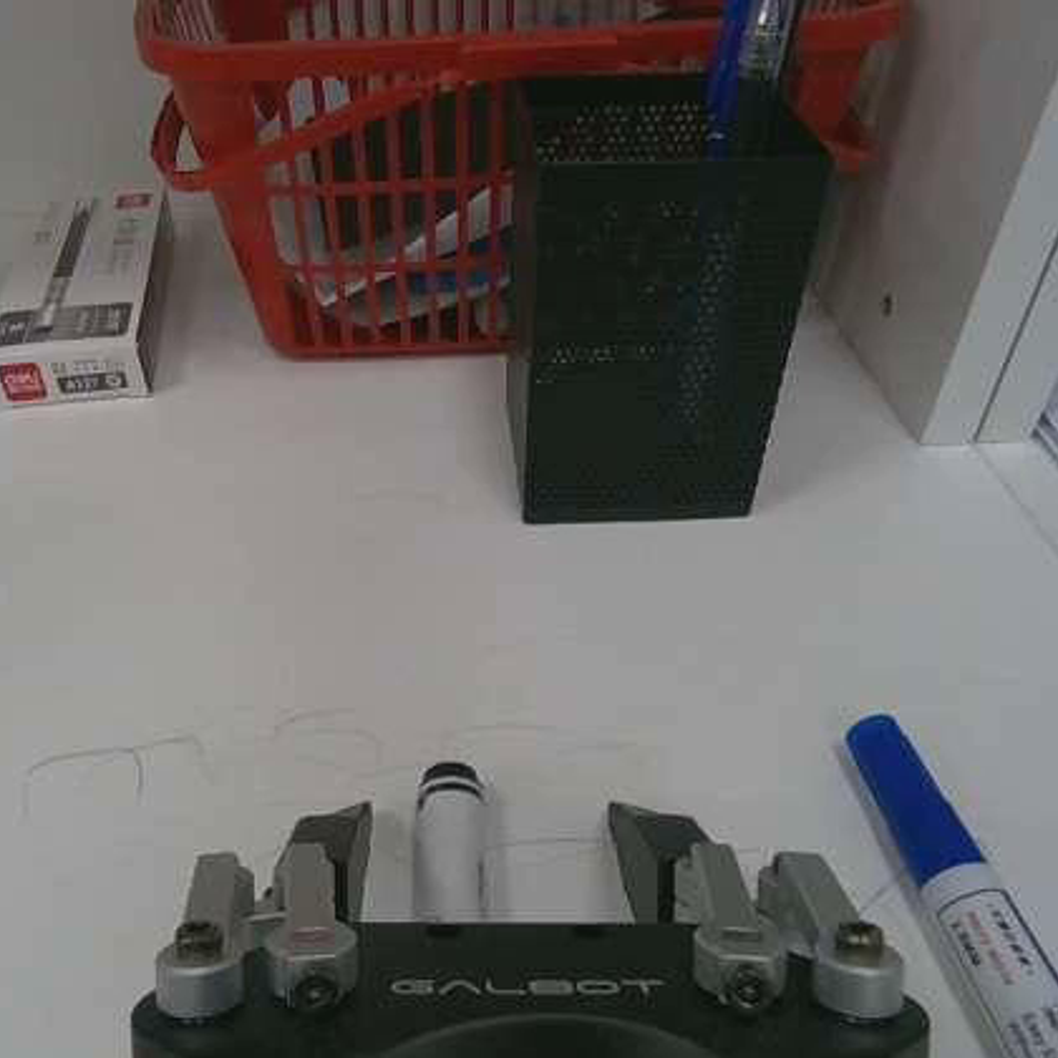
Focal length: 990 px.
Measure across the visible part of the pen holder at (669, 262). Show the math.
Real size ~ 13.0 cm
Edges: (665, 519), (672, 74)
Apparent size = sqrt((672 - 665)**2 + (519 - 74)**2) = 445 px
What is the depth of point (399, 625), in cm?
27.9
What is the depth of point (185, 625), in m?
0.281
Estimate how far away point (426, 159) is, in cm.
31.6
